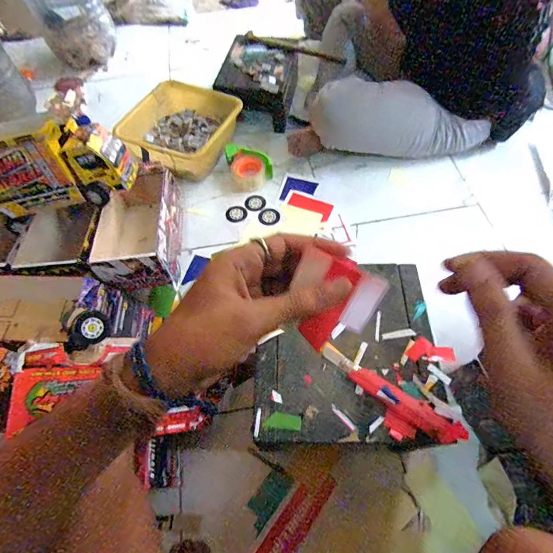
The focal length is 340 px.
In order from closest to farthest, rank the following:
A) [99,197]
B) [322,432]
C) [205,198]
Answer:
[322,432] → [99,197] → [205,198]

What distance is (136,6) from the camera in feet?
4.178

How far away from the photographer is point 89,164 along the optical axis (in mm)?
622

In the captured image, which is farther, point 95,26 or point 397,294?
point 95,26

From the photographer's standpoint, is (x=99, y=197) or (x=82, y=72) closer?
(x=99, y=197)

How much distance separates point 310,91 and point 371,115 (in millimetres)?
296

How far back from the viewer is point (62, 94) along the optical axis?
1.135 meters

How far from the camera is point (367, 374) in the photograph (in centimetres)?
48.9

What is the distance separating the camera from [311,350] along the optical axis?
509mm

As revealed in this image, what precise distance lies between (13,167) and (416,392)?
748 mm

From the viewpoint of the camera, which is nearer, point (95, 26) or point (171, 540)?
point (171, 540)

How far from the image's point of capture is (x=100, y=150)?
61.9 cm

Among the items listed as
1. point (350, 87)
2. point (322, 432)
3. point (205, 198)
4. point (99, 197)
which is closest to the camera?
point (322, 432)

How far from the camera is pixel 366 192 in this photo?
928 mm

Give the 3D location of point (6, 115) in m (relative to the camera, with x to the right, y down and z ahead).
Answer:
(-0.864, -0.513, 1.091)

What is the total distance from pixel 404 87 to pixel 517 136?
35.5 cm

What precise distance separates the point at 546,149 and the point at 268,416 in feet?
3.145

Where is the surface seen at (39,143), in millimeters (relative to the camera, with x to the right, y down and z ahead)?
(-408, -228, 588)

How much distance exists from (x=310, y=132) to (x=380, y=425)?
745 millimetres

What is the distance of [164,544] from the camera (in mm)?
550

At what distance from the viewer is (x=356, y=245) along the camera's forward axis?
84.2 cm

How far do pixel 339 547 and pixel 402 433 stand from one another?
257 millimetres

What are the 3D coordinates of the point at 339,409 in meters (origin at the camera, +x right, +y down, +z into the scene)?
(0.087, 0.184, 0.471)
